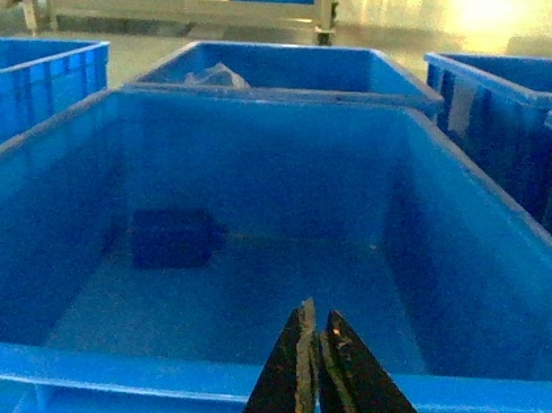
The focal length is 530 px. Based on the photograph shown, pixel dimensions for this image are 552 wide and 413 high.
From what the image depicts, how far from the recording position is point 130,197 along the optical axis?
0.581 m

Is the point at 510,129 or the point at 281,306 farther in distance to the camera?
the point at 510,129

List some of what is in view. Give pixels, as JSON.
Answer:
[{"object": "big blue bin", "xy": [234, 370]}]

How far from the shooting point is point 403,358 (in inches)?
16.02

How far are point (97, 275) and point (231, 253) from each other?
0.134 metres

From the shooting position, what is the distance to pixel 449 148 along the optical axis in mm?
403

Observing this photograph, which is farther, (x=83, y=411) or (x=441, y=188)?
(x=441, y=188)

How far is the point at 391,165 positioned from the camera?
1.775 feet

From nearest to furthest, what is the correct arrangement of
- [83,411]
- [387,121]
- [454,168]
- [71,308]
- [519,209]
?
[83,411] < [519,209] < [454,168] < [71,308] < [387,121]

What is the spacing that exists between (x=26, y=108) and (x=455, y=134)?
630 millimetres

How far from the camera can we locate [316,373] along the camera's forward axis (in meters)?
0.088

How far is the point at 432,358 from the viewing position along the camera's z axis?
38.1 centimetres

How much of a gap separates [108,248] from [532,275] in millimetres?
412

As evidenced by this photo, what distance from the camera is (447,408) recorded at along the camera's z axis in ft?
0.489

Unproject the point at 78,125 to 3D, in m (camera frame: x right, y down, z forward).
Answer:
(-0.167, -0.069, 0.448)

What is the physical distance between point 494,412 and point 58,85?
0.786 m

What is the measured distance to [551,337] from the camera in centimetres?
22.6

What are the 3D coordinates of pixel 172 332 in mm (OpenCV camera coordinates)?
(-85, 104, 435)
